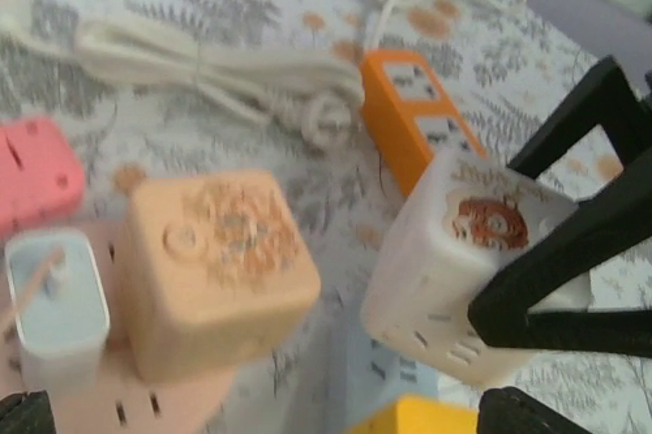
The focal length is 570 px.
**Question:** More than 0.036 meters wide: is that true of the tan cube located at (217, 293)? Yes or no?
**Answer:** Yes

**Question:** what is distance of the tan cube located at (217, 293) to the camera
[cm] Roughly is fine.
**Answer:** 17

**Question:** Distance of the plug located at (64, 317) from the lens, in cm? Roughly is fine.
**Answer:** 17

